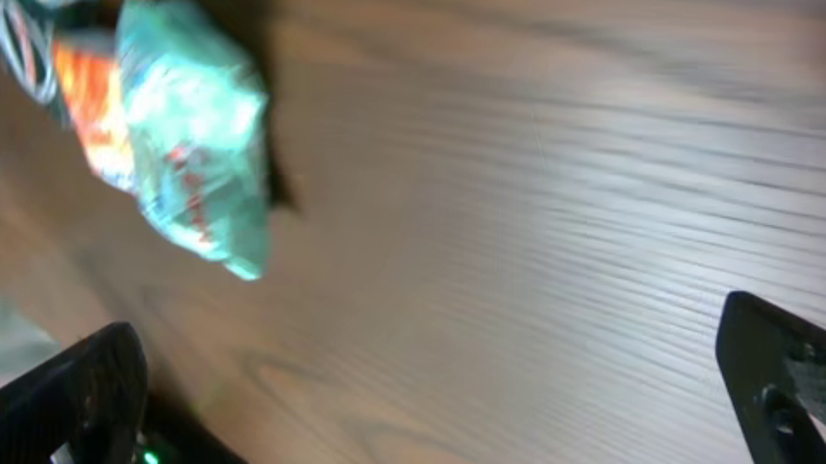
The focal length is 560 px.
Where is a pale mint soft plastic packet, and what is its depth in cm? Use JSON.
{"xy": [191, 83], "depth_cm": 19.4}
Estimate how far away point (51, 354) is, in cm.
96.2
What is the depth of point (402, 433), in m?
0.280
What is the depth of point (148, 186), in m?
0.232
